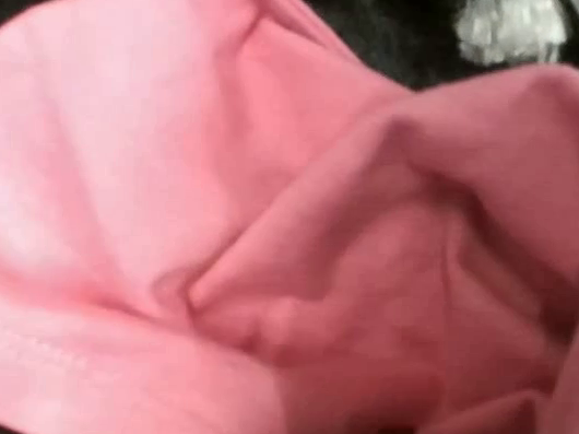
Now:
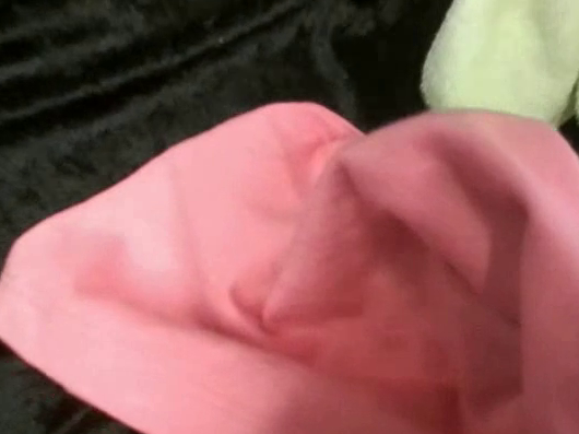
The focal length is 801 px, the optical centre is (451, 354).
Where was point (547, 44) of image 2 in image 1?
out of view
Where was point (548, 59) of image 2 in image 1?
out of view
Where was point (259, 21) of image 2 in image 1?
out of view
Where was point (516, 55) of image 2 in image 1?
out of view
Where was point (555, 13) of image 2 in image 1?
out of view
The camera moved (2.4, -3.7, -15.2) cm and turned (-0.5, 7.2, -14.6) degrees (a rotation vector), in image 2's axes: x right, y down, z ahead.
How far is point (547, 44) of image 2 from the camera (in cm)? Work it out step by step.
Match in image 1: out of view, so can't triangulate
Depth by eye ≈ 26.4 cm
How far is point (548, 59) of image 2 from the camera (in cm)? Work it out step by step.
Match in image 1: out of view, so can't triangulate
Depth by eye ≈ 26.7 cm
